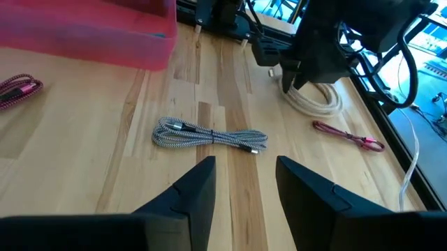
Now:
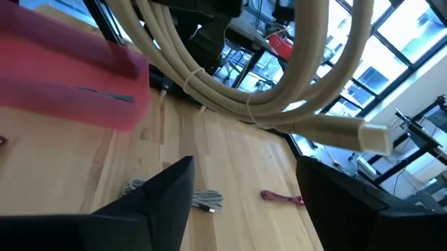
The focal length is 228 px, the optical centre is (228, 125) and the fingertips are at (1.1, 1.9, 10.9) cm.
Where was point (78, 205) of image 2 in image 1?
[112, 147]
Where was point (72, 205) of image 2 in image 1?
[106, 147]
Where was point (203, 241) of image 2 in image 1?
[244, 183]
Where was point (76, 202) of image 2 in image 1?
[109, 145]
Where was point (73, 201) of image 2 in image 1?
[107, 144]
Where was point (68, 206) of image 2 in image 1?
[102, 148]
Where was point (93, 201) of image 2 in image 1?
[126, 143]
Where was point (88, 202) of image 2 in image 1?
[121, 144]
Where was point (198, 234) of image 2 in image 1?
[238, 177]
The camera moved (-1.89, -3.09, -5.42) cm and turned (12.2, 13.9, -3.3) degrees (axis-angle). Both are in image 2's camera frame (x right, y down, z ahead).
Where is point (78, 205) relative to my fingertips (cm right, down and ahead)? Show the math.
Match in image 1: (112, 147)
Lens distortion: small
With the camera's turn undone = (112, 147) rotated by (-12.2, -13.9, 3.3) degrees = (19, 197)
Disparity in x = 19 − 78 = -59 px
Pixels from centre = 19 − 228 = -209 px
Depth = (focal length × move right − pixels from centre × move ahead) ÷ disparity = (228 × (-1.89) − (-209) × (-5.42)) ÷ (-59) = (-430.92 − 1132.78) ÷ (-59) = -1563.7 ÷ (-59) = 26.5 cm
Right of the camera ≈ -17.7 cm
Down from the camera ≈ 9.4 cm
Offset = (right, down, depth) − fingertips = (-17.7, 9.4, 26.5) − (1.1, 1.9, 10.9) = (-18.8, 7.5, 15.6) cm
Is that point where the fingertips would close? no
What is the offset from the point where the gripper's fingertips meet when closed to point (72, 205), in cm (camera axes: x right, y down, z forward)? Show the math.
Match in image 1: (106, 147)
Lens distortion: small
With the camera's turn undone = (106, 147) rotated by (-12.2, -13.9, 3.3) degrees = (11, 197)
Disparity in x = 11 − 72 = -61 px
Pixels from centre = 11 − 228 = -217 px
Depth = (focal length × move right − pixels from centre × move ahead) ÷ disparity = (228 × (-1.89) − (-217) × (-5.42)) ÷ (-61) = (-430.92 − 1176.14) ÷ (-61) = -1607.06 ÷ (-61) = 26.3 cm
Right of the camera ≈ -18.2 cm
Down from the camera ≈ 9.4 cm
Offset = (right, down, depth) − fingertips = (-18.2, 9.4, 26.3) − (1.1, 1.9, 10.9) = (-19.3, 7.5, 15.4) cm
Is that point where the fingertips would close? no
